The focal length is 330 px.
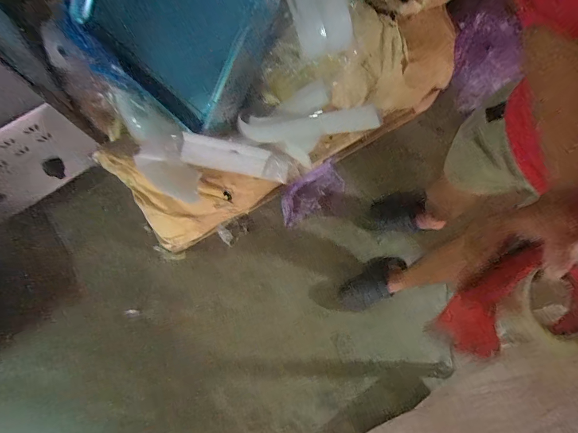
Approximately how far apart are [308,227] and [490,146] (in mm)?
721

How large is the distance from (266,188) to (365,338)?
24.61 inches

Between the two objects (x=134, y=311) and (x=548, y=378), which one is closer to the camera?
(x=548, y=378)

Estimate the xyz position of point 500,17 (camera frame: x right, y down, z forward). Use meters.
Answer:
(0.751, -0.706, 1.159)

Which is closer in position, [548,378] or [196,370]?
[548,378]

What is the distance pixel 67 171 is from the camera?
1.024 meters

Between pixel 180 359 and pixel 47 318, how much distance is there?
45.8cm

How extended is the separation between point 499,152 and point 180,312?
1079 mm

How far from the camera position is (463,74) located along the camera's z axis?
1242 millimetres

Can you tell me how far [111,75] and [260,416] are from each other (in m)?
1.133

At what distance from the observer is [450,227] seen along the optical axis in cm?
117.7

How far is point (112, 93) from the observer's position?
2.965 feet

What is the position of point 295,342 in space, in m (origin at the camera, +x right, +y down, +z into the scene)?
(0.023, 0.448, 1.165)

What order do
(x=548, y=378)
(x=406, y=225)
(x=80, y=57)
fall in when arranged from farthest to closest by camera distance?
(x=406, y=225)
(x=80, y=57)
(x=548, y=378)

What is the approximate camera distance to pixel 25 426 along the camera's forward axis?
1033mm

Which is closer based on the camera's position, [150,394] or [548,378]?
[548,378]

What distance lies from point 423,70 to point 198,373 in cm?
127.2

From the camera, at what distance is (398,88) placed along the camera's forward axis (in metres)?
1.044

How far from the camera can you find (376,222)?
1.223 metres

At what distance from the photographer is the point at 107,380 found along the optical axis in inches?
43.48

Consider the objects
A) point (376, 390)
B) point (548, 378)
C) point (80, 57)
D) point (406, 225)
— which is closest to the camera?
point (548, 378)

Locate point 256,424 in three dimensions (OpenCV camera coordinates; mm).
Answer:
(-106, 689, 1078)

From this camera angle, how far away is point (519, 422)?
0.890 feet
